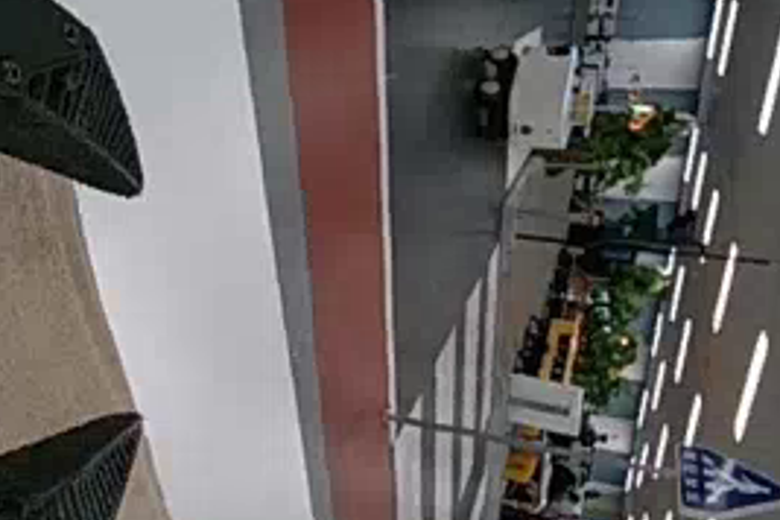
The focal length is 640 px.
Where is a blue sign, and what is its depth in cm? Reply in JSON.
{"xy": [725, 489], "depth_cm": 295.3}
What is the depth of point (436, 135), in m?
3.997
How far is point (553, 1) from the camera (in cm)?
847.5
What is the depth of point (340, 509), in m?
3.169
